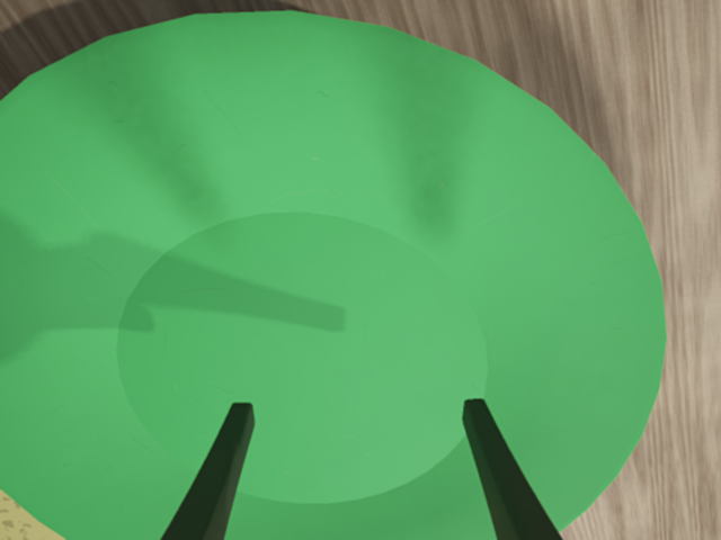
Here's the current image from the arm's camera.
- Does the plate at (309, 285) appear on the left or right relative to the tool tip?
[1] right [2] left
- 2
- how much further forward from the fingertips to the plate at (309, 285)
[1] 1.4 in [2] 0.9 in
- 1
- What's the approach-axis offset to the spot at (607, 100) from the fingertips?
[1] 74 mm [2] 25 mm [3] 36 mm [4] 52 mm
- 3
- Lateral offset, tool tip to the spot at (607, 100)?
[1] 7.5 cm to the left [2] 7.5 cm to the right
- 2
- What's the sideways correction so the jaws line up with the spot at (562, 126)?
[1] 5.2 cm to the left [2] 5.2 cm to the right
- 2
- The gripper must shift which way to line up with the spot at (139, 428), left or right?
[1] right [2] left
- 2
